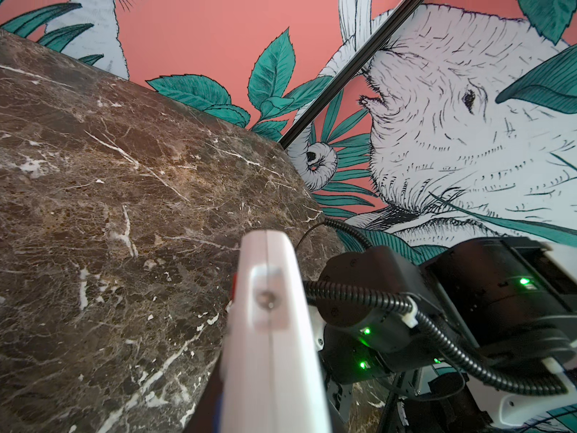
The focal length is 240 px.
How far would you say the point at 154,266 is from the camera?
0.283 meters

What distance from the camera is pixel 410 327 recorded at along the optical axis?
0.599ft

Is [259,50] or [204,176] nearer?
[204,176]

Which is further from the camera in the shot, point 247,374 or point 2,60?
point 2,60

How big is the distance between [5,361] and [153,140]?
0.335m

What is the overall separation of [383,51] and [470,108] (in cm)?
30.5

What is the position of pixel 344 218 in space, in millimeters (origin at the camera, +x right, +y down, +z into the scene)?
(187, 4, 864)

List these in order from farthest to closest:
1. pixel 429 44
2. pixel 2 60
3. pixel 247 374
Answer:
pixel 429 44 > pixel 2 60 > pixel 247 374

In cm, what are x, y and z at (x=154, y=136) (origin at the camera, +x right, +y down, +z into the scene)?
(-24.5, -13.6, 41.2)

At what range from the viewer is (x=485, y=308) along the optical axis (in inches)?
7.57

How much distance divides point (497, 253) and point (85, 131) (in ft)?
1.572

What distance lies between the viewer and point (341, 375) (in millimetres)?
255

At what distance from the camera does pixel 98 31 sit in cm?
39.0

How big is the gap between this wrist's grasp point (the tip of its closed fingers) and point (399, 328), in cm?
12.8

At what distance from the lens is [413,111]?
0.755 meters

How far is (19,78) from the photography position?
275 mm

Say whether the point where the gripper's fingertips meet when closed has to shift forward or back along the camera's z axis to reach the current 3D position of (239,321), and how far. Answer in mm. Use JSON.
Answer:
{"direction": "back", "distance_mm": 37}

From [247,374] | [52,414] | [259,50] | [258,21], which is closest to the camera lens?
[247,374]

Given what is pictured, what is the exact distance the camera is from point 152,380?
0.729 feet

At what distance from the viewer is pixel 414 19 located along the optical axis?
0.747 m

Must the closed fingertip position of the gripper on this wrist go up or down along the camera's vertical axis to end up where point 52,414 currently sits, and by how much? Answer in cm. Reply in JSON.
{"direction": "down", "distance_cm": 8.9}

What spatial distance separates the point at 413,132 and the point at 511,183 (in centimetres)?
25.4

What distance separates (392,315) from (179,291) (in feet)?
0.778

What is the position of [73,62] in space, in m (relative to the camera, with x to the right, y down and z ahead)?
(-0.361, -0.241, 0.361)

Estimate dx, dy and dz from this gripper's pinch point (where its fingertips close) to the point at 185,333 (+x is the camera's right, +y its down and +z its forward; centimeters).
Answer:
(-10.7, 7.6, 17.5)

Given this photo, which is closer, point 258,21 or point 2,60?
point 2,60

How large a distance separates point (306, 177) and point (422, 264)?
723 millimetres
